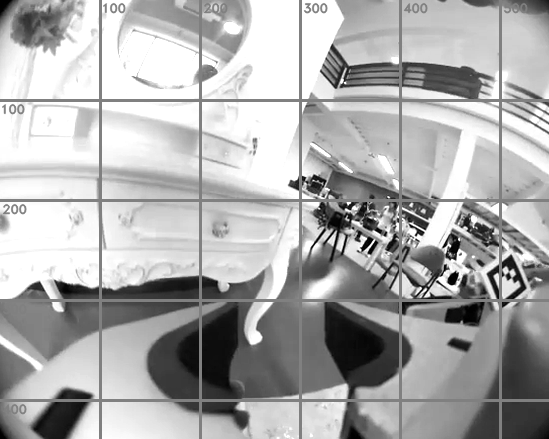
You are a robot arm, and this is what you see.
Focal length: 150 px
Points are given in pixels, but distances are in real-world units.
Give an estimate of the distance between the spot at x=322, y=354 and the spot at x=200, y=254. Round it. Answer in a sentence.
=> I get 0.9 m.
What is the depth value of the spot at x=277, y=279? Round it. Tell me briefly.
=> About 0.5 m.
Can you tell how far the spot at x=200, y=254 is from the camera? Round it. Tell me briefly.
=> Approximately 0.3 m.
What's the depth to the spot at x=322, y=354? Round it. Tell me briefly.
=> Around 0.7 m.
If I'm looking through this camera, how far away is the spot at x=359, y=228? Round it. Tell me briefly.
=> Roughly 2.5 m.
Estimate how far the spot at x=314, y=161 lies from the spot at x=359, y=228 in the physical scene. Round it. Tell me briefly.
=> About 3.4 m, straight-line.
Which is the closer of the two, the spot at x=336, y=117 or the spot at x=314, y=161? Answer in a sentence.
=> The spot at x=336, y=117 sits closer.
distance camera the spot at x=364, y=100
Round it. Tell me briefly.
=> About 2.0 m.
